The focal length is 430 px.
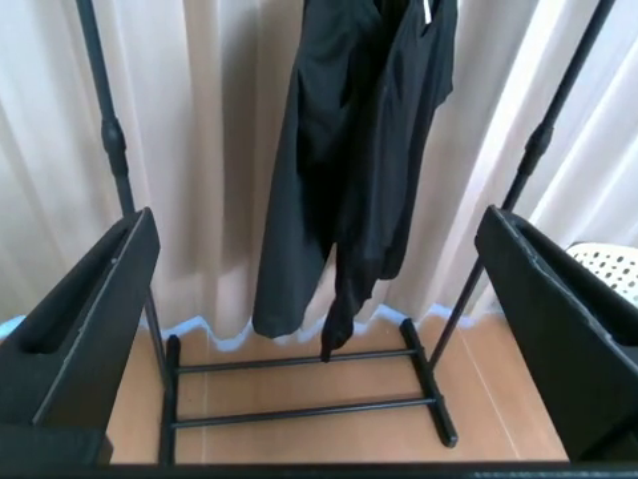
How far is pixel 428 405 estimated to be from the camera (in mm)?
1295

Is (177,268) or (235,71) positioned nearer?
(235,71)

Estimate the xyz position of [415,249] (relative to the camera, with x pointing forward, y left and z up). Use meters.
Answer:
(1.287, -0.279, -0.029)

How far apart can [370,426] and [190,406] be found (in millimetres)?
516

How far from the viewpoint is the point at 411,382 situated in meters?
1.36

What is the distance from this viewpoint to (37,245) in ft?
3.83

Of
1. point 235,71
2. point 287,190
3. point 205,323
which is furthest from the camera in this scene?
point 205,323

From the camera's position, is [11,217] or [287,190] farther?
[11,217]

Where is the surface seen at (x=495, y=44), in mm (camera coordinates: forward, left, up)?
(906, -358, 399)

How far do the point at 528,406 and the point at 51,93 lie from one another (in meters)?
1.52

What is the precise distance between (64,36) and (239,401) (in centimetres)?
101.1

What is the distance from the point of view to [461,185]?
1.11 metres

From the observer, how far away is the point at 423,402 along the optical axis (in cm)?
128.3

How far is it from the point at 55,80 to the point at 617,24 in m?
1.15

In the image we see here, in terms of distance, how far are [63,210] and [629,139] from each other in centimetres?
140.8

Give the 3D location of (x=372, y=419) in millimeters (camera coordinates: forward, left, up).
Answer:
(1254, -153, -520)

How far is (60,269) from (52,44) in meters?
0.67

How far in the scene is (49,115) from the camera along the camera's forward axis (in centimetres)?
91.3

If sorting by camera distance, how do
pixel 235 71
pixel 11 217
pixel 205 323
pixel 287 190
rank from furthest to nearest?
pixel 205 323 → pixel 11 217 → pixel 235 71 → pixel 287 190

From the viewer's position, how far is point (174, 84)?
92.5 cm

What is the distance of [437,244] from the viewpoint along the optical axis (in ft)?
4.13

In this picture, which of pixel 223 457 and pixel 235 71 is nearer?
pixel 235 71

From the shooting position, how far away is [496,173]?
110.9 cm
